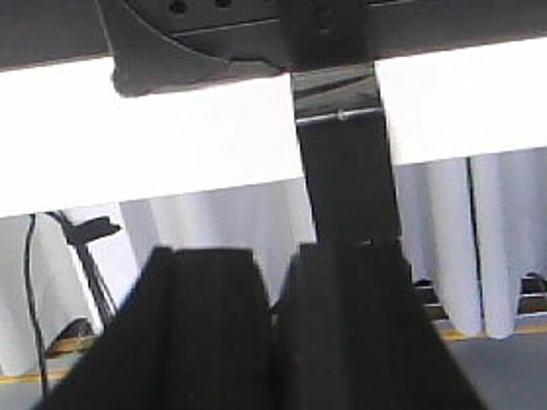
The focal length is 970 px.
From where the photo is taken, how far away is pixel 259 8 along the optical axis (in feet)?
1.080

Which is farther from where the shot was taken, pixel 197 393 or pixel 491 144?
pixel 491 144

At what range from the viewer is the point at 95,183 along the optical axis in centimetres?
34.6

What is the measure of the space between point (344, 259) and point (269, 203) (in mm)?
1214

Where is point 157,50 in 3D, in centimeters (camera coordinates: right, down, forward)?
(-4.1, -5.5, 34.0)

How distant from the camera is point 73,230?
700 mm

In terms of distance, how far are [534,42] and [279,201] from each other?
3.174ft

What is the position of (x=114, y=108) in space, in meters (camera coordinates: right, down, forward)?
(-0.058, -0.035, 0.352)

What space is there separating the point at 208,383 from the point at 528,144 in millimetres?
261

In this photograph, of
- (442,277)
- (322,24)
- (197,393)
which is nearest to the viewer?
(197,393)

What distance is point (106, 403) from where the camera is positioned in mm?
85

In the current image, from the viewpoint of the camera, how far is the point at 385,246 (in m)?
0.110

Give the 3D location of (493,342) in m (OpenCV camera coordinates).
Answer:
(0.303, 0.187, 1.379)

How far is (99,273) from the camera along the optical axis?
71.9 centimetres

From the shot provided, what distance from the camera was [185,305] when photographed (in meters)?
0.102

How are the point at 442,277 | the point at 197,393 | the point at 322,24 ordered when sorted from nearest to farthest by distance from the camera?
the point at 197,393 → the point at 322,24 → the point at 442,277

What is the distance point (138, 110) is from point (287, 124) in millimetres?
57

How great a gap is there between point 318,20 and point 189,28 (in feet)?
0.151

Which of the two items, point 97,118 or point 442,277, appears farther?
point 442,277

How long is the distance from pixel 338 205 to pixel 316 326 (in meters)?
0.243

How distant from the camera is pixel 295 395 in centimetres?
8.8

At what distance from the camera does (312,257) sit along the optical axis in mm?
107
